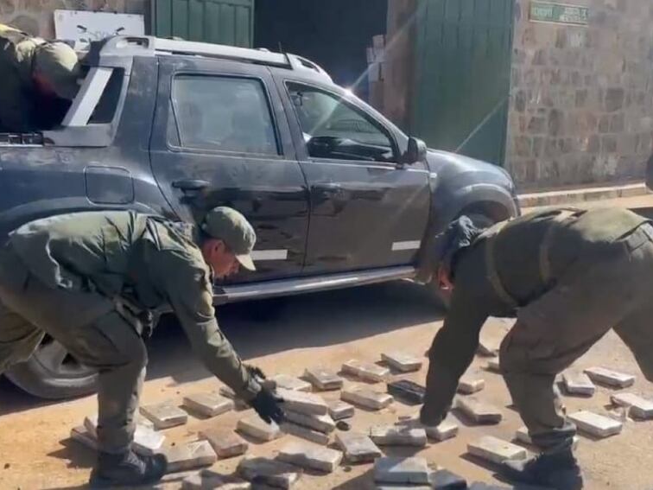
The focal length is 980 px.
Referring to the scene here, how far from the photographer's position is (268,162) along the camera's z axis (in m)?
5.48

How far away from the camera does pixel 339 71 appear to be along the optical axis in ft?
42.5

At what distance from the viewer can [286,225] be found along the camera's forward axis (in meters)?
5.51

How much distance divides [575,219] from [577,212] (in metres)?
0.12

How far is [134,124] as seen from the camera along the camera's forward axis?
16.5 ft

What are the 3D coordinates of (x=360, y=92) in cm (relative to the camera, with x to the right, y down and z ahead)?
(43, -191, 1232)

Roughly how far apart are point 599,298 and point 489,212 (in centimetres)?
290

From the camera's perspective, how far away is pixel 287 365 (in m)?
5.74

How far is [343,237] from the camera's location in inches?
230

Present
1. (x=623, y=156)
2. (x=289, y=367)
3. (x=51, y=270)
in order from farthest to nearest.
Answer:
(x=623, y=156) → (x=289, y=367) → (x=51, y=270)

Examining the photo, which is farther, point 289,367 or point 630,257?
point 289,367

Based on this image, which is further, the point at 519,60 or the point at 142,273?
the point at 519,60

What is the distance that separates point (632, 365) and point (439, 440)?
1952 mm

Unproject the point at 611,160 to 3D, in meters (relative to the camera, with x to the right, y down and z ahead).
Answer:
(4.42, -1.31, 15.28)

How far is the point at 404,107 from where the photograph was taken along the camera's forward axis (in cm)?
1202

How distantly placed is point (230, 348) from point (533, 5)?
10.7m

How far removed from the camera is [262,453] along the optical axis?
14.6ft

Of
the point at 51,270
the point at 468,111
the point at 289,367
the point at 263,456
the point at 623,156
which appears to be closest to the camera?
the point at 51,270

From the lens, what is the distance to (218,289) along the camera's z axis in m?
5.26

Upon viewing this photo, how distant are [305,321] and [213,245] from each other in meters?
2.86

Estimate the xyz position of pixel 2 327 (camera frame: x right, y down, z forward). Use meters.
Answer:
(-1.36, 0.35, 4.09)

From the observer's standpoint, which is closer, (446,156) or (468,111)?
(446,156)

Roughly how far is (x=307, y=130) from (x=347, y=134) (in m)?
0.36
